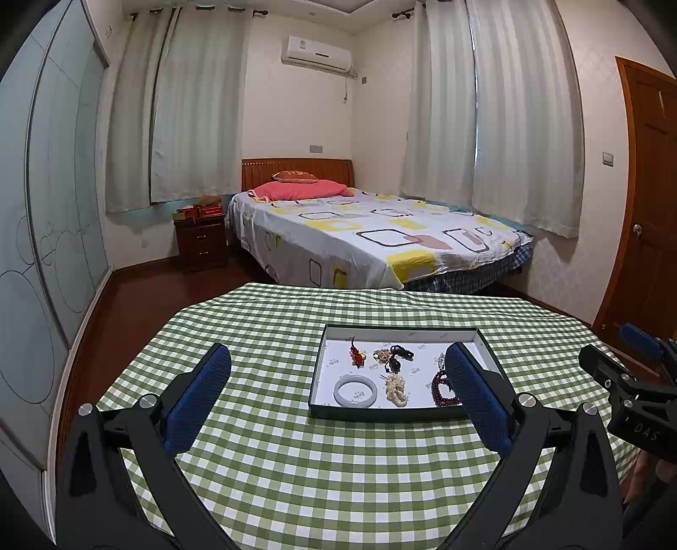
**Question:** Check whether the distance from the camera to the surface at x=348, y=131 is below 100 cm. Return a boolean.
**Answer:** False

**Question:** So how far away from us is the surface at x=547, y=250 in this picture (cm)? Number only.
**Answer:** 141.3

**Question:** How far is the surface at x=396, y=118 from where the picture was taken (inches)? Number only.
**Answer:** 91.5

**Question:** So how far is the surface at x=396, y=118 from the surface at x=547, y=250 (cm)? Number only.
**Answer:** 192.5

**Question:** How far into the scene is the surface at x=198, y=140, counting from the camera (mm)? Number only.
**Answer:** 1918

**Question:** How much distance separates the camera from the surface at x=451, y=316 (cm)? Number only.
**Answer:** 59.4

